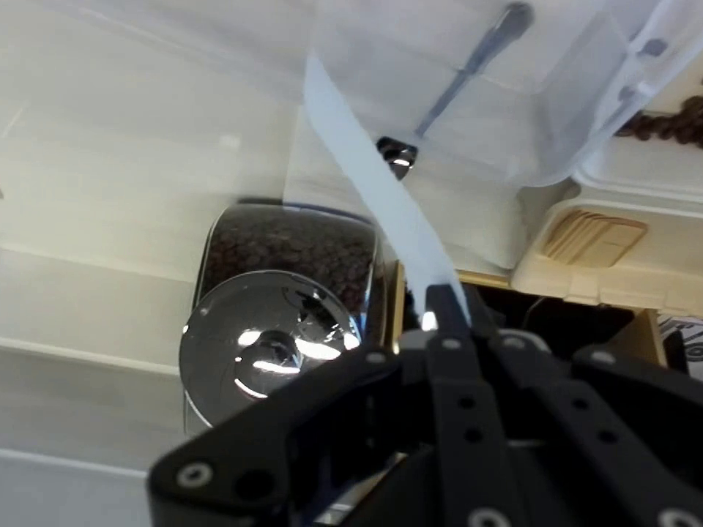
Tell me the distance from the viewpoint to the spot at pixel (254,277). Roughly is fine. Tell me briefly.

Seen from the camera, the spot at pixel (254,277) lies at a depth of 0.37 meters.

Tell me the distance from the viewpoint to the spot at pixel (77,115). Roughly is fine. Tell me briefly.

Seen from the camera, the spot at pixel (77,115) lies at a depth of 0.42 meters.

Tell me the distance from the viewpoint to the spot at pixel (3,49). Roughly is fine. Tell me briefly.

Seen from the camera, the spot at pixel (3,49) lies at a depth of 0.38 meters.

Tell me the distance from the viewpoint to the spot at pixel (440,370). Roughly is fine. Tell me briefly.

Seen from the camera, the spot at pixel (440,370) lies at a depth of 0.11 meters.

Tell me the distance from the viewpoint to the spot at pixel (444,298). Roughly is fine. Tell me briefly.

Seen from the camera, the spot at pixel (444,298) lies at a depth of 0.16 meters.

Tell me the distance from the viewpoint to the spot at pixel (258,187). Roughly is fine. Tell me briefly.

Seen from the camera, the spot at pixel (258,187) lies at a depth of 0.46 meters.

